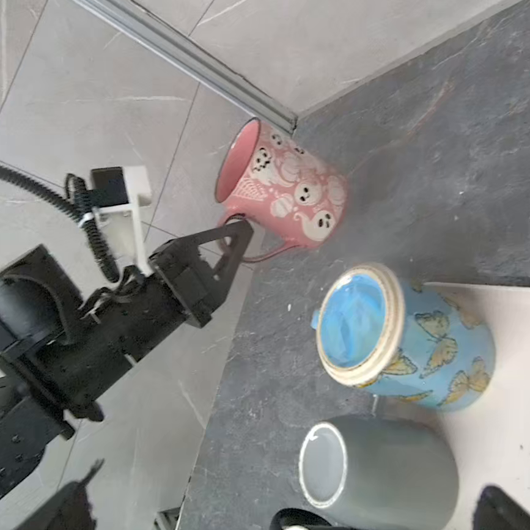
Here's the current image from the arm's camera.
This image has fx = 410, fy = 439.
Going left to right through the image, is the blue butterfly mug at (404, 345) the first of the pink mug at (278, 186) and the blue butterfly mug at (404, 345) you would count?

no

If the image is given a quarter turn clockwise, would the pink mug at (278, 186) end up above or below the blue butterfly mug at (404, 345)?

above

